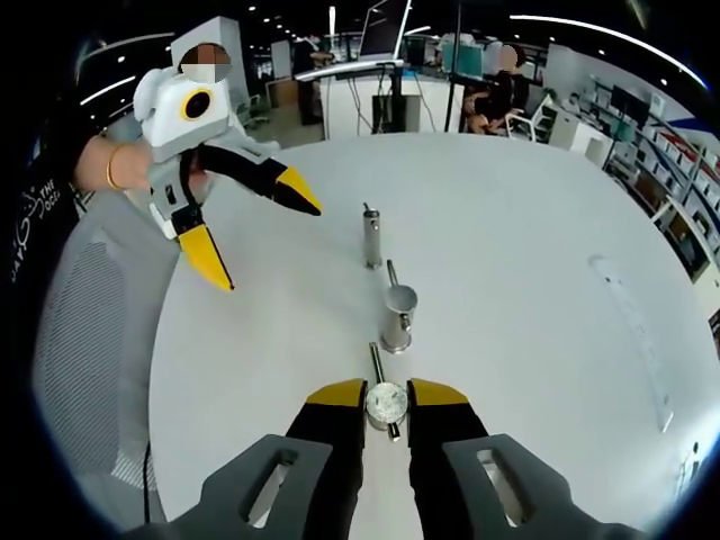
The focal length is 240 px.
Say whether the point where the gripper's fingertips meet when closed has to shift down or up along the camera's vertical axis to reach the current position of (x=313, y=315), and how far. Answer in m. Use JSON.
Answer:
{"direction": "up", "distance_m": 0.026}

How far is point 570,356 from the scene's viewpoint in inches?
6.56

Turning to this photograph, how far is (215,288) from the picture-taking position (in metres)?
0.227

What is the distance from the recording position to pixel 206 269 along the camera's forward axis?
0.392ft

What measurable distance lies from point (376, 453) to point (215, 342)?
17.4 centimetres

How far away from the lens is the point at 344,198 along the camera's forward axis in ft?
1.039

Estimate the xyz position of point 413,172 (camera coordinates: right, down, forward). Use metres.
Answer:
(0.063, -0.167, 0.362)

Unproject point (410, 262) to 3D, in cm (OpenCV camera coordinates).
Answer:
(3.6, -1.3, 24.3)

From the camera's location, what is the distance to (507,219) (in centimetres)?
28.9

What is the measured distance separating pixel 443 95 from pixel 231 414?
2.193 meters

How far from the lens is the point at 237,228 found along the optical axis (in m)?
0.288

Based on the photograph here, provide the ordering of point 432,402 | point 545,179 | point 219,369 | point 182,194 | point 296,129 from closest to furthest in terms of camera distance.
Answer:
point 432,402, point 182,194, point 219,369, point 545,179, point 296,129

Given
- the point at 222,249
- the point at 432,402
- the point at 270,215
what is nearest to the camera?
the point at 432,402

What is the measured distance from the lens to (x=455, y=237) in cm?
26.5

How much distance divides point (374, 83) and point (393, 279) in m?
1.881

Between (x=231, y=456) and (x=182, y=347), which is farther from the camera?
(x=182, y=347)

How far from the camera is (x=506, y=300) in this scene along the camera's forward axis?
21.0cm

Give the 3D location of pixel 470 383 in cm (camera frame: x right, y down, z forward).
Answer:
(7.6, 8.5, 16.5)

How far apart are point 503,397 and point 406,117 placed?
2.185 metres

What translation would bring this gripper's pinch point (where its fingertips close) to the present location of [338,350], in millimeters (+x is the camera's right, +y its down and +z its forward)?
(-34, -1, 61)

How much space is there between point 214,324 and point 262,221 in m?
0.156

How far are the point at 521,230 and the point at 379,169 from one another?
0.241 m

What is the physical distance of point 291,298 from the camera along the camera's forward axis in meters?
0.218

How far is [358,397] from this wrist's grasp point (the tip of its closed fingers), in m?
0.037

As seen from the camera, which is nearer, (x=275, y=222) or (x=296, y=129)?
(x=275, y=222)

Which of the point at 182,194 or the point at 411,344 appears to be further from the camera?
the point at 411,344

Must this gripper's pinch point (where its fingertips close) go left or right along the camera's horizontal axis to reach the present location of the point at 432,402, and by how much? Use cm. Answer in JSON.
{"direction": "right", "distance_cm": 1.8}
